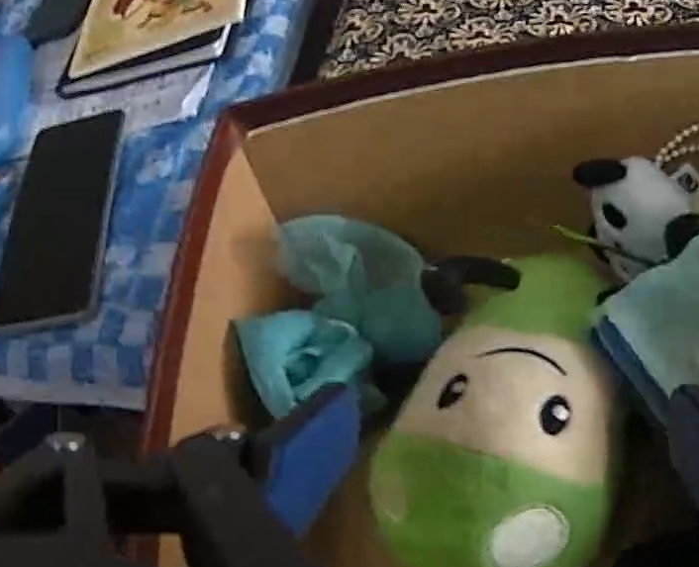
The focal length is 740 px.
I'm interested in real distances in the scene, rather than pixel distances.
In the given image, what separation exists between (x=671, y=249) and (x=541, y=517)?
0.345 feet

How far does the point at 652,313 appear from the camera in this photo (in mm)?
215

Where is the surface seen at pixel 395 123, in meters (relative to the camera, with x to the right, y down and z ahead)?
(0.016, -0.059, 0.268)

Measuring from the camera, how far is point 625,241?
25.7 cm

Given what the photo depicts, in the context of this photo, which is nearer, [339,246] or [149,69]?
[339,246]

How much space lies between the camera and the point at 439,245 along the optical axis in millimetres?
301

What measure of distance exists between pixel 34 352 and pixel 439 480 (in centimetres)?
28.0

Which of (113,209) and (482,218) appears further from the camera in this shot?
(113,209)

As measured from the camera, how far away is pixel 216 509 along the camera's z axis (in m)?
0.085

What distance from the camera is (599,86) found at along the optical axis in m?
0.252

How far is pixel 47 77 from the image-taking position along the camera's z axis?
548mm

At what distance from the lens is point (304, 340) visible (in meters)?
0.258

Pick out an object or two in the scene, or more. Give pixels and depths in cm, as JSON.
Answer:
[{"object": "phone", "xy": [60, 220], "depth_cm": 43.1}, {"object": "brown cardboard box", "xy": [214, 244], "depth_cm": 25.1}, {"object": "small panda", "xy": [635, 205], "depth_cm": 24.8}]

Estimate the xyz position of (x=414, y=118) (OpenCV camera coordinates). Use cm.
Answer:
(2.3, -6.1, 26.6)

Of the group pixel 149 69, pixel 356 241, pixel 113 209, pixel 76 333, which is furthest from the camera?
pixel 149 69

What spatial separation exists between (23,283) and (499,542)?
0.326m

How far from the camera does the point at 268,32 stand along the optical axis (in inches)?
19.61

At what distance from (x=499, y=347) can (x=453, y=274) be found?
0.034 metres
